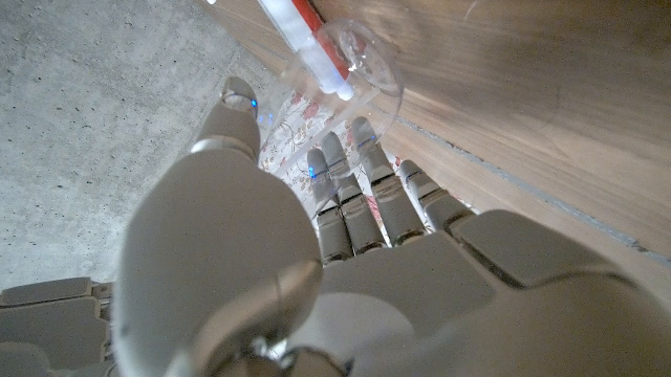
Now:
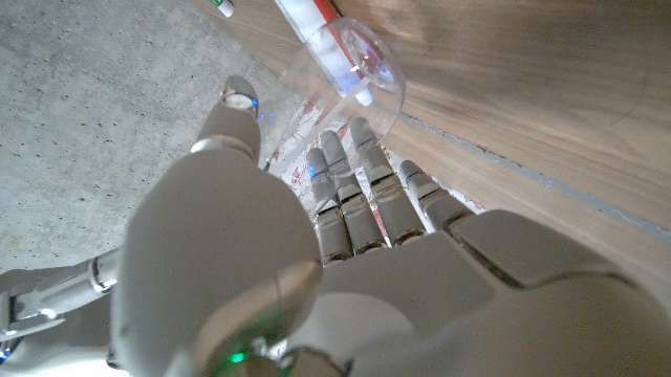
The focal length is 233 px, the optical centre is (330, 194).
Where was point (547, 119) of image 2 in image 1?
[496, 121]
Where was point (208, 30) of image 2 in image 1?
[191, 14]
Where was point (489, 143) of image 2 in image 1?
[455, 140]
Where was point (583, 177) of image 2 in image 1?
[530, 172]
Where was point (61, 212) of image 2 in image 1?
[37, 199]
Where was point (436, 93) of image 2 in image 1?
[408, 92]
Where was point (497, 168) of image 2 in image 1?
[465, 162]
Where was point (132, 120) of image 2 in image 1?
[112, 106]
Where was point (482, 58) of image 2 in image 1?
[441, 65]
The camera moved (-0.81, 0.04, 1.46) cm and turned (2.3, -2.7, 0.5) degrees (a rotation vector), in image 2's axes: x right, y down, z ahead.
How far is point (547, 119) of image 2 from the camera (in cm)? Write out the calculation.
In image 1: (496, 121)
Lens distortion: small
Without the rotation = (496, 121) rotated by (-2.3, 2.7, -0.5) degrees = (510, 127)
Parallax in x = 510 − 547 = -37 px
Pixels from centre = 510 − 330 = 180 px
Depth = (focal length × move right − pixels from centre × move ahead) / parallax = (233 × (-0.81) − 180 × 1.46) / (-37) = (-188.73 − 262.8) / (-37) = -451.53 / (-37) = 12.2 cm
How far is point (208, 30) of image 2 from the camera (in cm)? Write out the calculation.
In image 1: (191, 14)
Lens distortion: small, but non-square pixels can throw off triangulation
Estimated depth ≈ 62.9 cm
